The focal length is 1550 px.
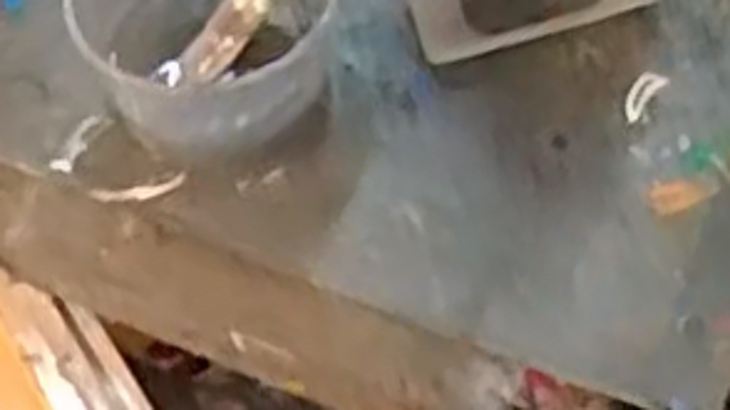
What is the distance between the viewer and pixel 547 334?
650 mm

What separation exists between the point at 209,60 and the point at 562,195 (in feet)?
0.548

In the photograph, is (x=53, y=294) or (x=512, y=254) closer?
(x=512, y=254)

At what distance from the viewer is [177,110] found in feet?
2.177

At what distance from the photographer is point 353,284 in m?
0.668

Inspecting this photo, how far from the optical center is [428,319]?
660 millimetres

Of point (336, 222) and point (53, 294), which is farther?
point (53, 294)

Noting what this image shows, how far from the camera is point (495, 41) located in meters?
0.714

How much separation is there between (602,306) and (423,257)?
0.081 metres

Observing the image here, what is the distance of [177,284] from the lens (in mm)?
709

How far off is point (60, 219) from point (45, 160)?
0.117 ft

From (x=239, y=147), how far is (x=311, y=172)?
4.1 centimetres

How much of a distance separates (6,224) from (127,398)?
0.100 m

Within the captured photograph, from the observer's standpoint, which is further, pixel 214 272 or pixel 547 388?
pixel 214 272

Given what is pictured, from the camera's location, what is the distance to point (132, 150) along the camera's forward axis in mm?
690

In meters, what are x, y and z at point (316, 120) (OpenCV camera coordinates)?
(-0.022, -0.038, 0.709)

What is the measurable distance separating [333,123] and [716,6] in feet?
0.622

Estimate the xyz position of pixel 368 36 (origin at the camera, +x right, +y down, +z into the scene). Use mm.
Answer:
(2, -79, 725)

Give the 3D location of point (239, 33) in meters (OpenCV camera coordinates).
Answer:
(-0.055, -0.076, 0.691)

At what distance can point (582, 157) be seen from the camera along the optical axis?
689mm

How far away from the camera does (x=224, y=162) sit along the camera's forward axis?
67.5 cm
